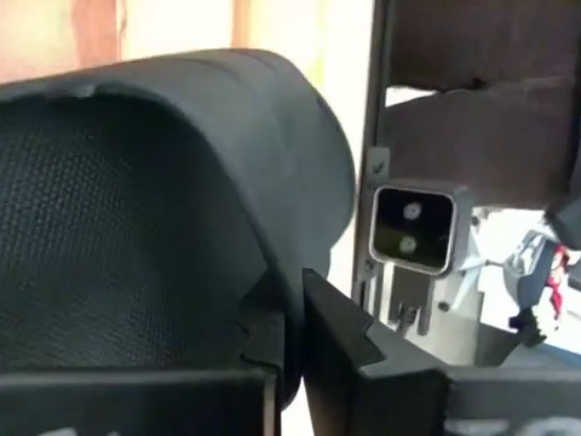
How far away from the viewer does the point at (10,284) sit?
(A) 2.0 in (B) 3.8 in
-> (B) 3.8 in
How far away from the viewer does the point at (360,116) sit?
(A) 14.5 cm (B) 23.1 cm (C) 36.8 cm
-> (B) 23.1 cm
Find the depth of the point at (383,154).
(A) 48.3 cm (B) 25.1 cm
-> (B) 25.1 cm
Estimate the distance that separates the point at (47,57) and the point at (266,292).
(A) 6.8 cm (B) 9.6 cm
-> (B) 9.6 cm
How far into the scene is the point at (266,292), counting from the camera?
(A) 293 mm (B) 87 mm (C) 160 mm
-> (B) 87 mm
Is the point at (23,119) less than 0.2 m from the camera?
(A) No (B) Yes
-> (B) Yes
